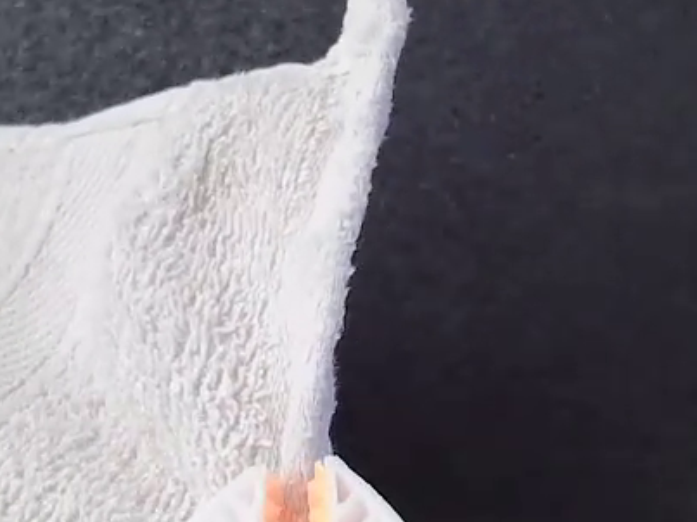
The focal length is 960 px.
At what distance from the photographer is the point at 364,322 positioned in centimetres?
21.6

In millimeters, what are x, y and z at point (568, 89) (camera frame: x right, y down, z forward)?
(55, -44, 229)

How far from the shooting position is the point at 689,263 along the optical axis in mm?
206

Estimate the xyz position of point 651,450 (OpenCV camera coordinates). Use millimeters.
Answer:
(66, 40, 193)

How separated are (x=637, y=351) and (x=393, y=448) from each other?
2.30 inches

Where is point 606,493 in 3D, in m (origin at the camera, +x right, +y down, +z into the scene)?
(0.056, 0.049, 0.191)

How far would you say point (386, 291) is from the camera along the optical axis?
0.218m

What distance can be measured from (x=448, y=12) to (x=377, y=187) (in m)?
0.055

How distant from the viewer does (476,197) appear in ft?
0.730

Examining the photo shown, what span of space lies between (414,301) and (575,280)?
37 millimetres

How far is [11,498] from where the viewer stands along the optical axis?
0.189 meters

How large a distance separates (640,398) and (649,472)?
1.7 centimetres

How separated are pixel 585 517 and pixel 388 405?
0.166 ft

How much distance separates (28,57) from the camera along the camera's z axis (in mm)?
269

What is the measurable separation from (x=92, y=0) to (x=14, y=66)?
3.1cm

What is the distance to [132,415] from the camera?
0.192 meters

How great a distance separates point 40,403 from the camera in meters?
0.201

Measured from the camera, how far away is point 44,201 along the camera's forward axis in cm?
23.3
